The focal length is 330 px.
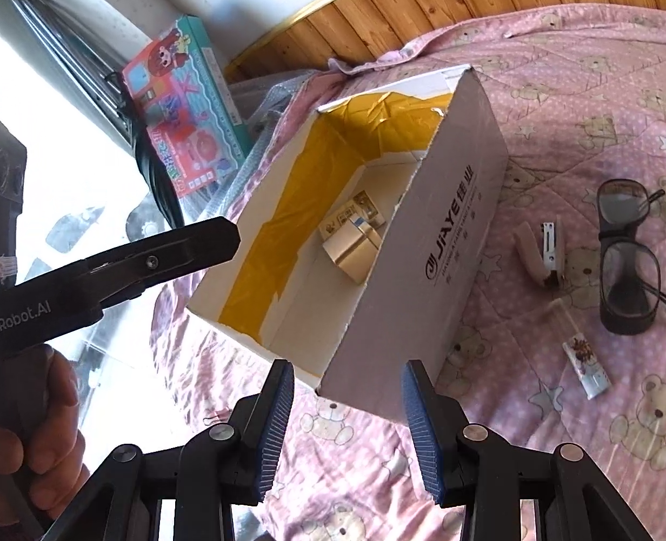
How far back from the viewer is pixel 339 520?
22.3 cm

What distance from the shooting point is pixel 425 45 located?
53.9 centimetres

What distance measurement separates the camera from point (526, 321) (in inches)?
8.92

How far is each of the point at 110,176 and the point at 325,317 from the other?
4.559 ft

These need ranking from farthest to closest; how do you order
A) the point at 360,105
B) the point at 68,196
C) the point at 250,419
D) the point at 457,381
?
the point at 68,196, the point at 360,105, the point at 457,381, the point at 250,419

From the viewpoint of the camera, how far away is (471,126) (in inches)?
9.75

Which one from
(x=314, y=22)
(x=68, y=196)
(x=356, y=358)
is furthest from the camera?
(x=68, y=196)

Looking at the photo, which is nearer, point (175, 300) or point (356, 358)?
point (356, 358)

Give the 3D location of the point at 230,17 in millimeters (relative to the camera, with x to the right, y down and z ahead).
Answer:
(-299, -726, 719)

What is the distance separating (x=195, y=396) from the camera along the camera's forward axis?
0.426 metres

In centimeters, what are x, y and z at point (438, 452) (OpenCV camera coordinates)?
(2.6, 4.4, 7.0)

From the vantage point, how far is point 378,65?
0.639 metres

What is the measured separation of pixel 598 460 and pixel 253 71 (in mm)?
1164

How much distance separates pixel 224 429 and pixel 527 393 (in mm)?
211

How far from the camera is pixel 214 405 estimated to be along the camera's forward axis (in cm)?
40.3

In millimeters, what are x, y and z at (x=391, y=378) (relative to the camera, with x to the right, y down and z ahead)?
(37, 69, 204)

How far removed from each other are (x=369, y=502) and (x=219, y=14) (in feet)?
3.676

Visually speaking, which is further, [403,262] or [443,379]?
[443,379]

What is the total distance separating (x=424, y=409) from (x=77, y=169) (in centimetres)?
161.0

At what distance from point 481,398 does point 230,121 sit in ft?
2.729

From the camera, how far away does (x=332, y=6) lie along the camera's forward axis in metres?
0.583

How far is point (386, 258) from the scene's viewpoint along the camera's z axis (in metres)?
0.188

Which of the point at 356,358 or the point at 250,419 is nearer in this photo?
the point at 250,419
